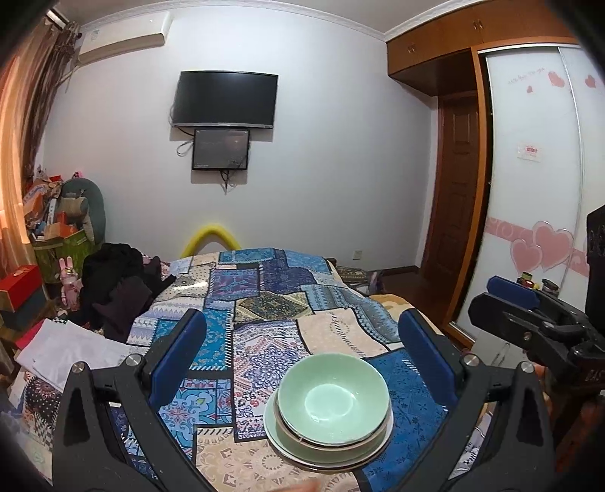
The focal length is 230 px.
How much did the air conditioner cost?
Can't tell from the photo.
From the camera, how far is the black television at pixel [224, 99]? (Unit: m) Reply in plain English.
Depth: 1.30 metres.
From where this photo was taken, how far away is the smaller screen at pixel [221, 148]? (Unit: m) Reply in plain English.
About 1.41 metres from the camera.
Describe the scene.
A bedroom is seen past a gripper's dark jaws, with stacked dishes resting on a patchwork cloth. Two dark screens hang on the pale wall below and beside a white air conditioner. A cluttered pile of items sits by the curtain on the left, and a wardrobe with heart decorations stands on the right.
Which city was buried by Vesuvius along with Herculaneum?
Pompeii was buried along with Herculaneum when Vesuvius erupted in 79 AD.
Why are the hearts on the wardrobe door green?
The hearts on the wardrobe door are pink, not green.
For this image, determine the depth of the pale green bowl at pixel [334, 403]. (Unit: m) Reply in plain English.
Its depth is about 0.28 metres.
